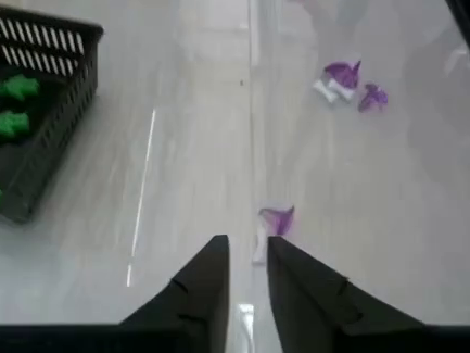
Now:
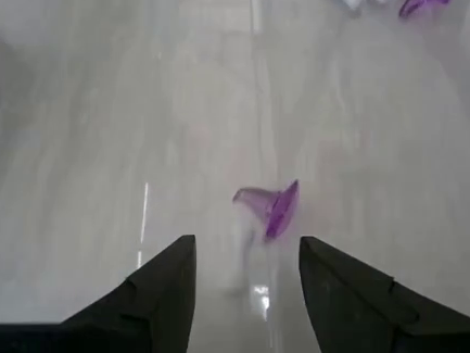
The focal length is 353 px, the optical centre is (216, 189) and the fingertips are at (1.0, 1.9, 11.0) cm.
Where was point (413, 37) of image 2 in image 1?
[365, 124]
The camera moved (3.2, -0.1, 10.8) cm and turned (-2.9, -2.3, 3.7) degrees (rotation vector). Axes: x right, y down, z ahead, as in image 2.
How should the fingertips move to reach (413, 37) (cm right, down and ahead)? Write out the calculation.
Match in image 1: (365, 124)
Lens distortion: small
Without the rotation = (365, 124) rotated by (2.9, 2.3, -3.7) degrees = (379, 94)
Parallax in y = 94 − 37 = 57 px
Pixels from centre = 94 − 189 = -95 px
Depth = (focal length × move down − pixels from centre × move ahead) / parallax = (353 × (-0.1) − (-95) × 10.8) / 57 = (-35.3 − (-1026)) / 57 = 990.7 / 57 = 17.4 cm
Right of the camera ≈ 9.8 cm
Down from the camera ≈ -7.7 cm
Offset = (right, down, depth) − fingertips = (9.8, -7.7, 17.4) − (1.0, 1.9, 11.0) = (8.8, -9.6, 6.4) cm
Between the fingers? no
